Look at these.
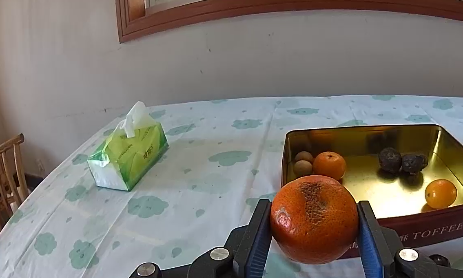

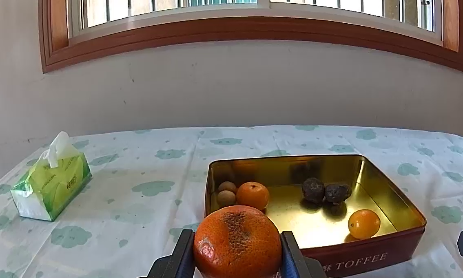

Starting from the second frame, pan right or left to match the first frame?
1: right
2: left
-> 2
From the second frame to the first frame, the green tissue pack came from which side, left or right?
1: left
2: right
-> 1
